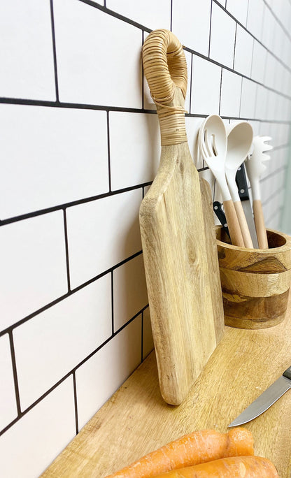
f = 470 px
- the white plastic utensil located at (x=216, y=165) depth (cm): 68.2
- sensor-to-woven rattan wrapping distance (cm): 49.8
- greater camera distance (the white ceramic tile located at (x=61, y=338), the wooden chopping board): wooden chopping board
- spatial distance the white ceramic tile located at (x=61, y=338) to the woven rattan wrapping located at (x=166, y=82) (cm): 28.2
